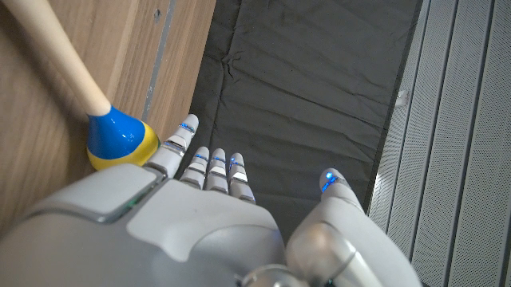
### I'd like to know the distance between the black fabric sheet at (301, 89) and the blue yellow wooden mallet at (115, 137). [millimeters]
678 mm.

